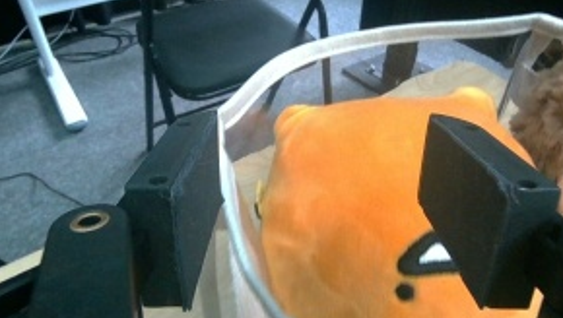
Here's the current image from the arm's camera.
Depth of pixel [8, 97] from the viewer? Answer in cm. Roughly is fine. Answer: roughly 153 centimetres
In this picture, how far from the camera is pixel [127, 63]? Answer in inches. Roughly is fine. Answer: roughly 67 inches
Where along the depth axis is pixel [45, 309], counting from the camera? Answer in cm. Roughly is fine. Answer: roughly 5 centimetres
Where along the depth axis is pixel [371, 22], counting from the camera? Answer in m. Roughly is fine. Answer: roughly 1.45 metres
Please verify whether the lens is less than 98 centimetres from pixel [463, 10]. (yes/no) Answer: no
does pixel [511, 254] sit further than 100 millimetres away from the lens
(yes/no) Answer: no
